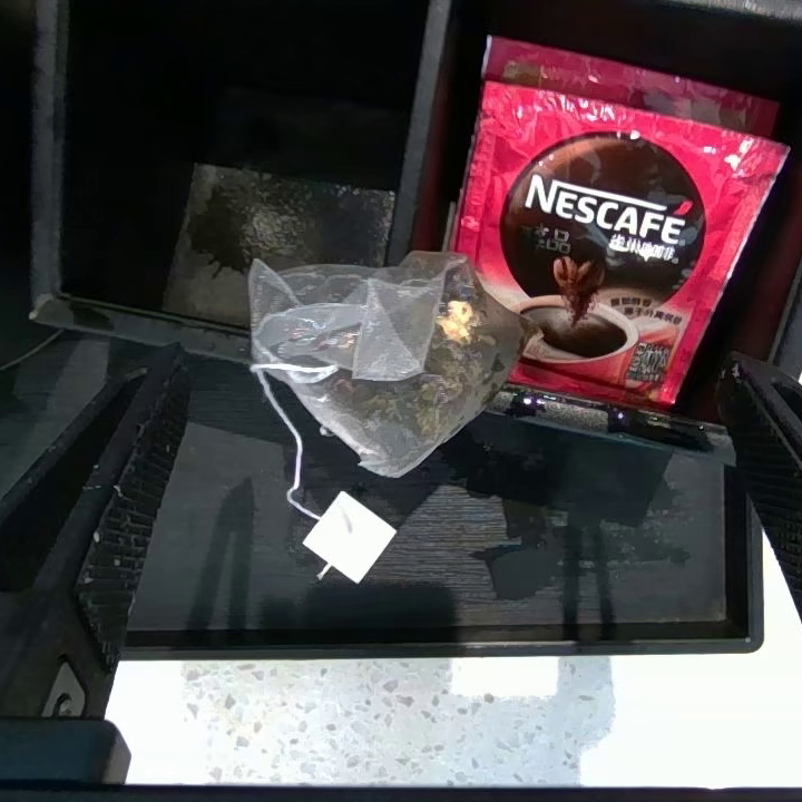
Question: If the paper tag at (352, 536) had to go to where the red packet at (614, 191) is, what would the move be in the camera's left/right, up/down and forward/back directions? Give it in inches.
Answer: right: 2.4 inches, up: 3.4 inches, back: 2.5 inches

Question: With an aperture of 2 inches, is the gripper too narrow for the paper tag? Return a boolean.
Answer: false

